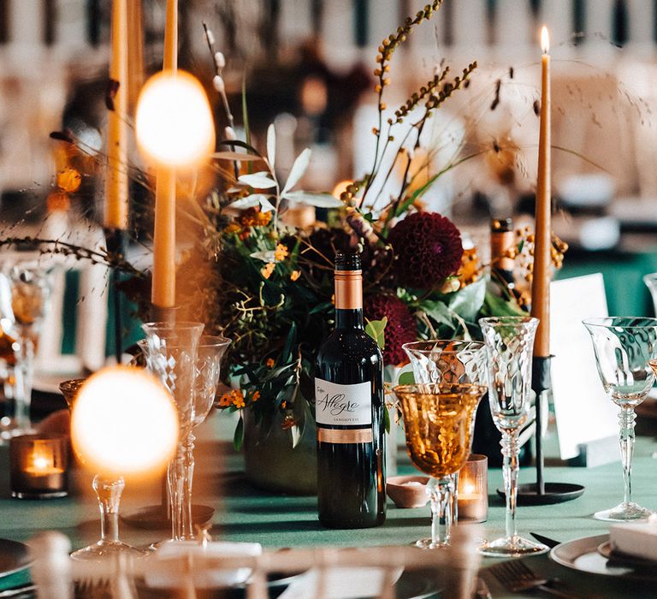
1. How far is the wine bottle at (351, 412) from the gold taper candle at (544, 214)? No need to be exact.
1 ft
2. Q: distance between the white card on stand at (577, 365) and the surface at (118, 127)? No need to be exact.
2 ft
3. In this picture, how far from the camera is the surface at (118, 127)? No need to be exact.
6 ft
4. the wine bottle at (351, 412) further from lens than the white card on stand at (577, 365)
(yes/no)
no
5. Is the black metal candlestick holder at (540, 486) less than 5 ft out from the lens? (yes/no)
no
6. Using depth, how far is the surface at (296, 495) from the clear stemmed glass at (510, 412)? No need to be exact.
1 ft
7. From the camera, how far is the clear stemmed glass at (510, 412)? No need to be exact.
5 ft
8. Under 3 ft from the camera, the surface at (257, 311)? (yes/no)
no
